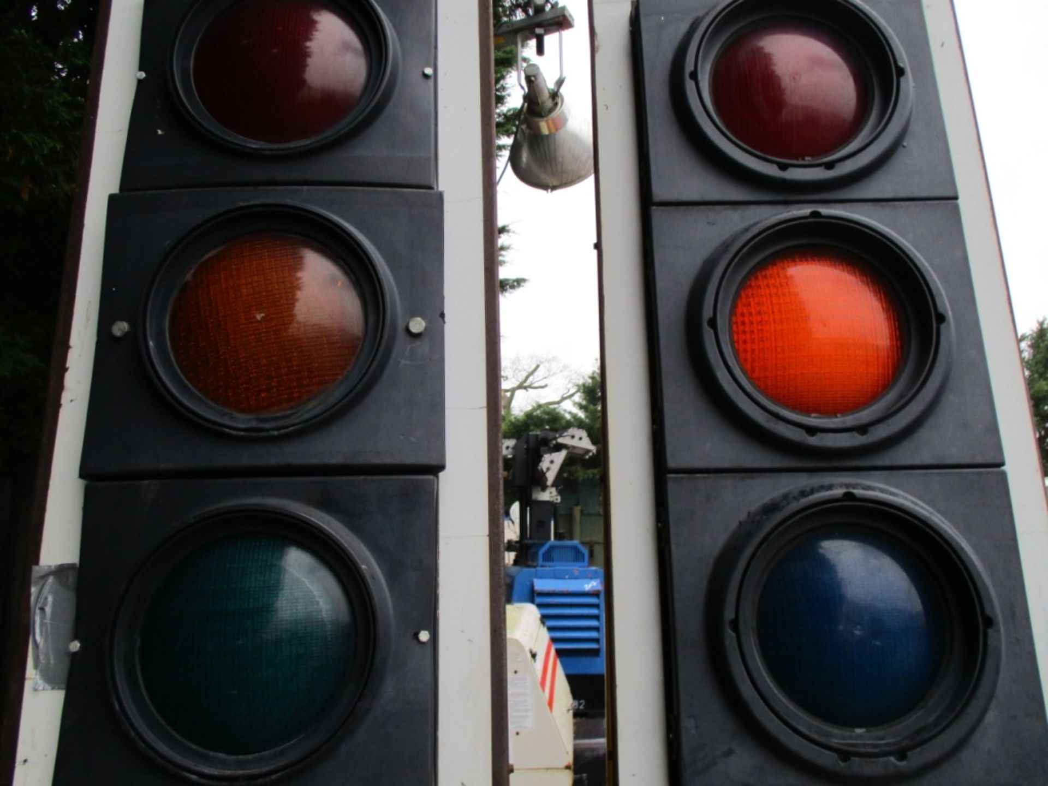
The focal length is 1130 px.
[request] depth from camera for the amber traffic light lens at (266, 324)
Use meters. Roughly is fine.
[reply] 1.15m
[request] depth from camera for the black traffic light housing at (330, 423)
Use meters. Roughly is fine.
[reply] 1.13m
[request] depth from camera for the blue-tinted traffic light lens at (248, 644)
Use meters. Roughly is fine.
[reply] 1.07m
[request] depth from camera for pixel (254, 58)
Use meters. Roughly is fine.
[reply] 1.24m
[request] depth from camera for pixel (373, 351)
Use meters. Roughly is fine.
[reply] 1.15m
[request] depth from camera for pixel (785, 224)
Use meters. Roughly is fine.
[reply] 1.19m
